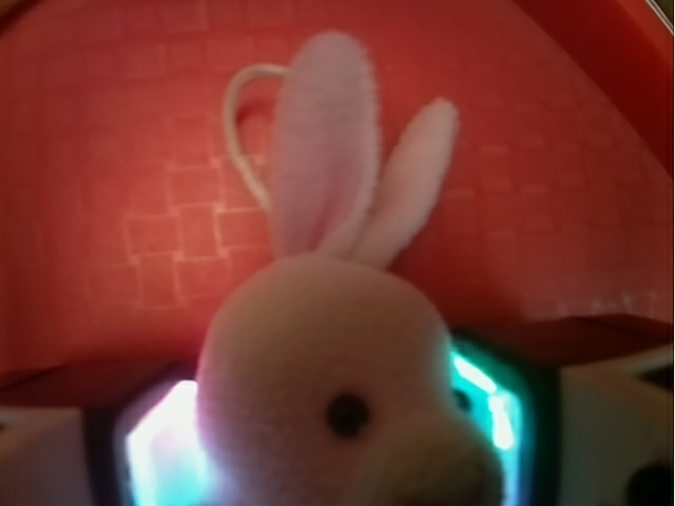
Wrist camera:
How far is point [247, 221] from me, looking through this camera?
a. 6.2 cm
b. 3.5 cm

a

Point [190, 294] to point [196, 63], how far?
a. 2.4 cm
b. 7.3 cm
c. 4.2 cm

c

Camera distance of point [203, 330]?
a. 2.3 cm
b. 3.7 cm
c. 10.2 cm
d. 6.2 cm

d

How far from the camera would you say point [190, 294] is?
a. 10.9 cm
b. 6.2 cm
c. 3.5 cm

b

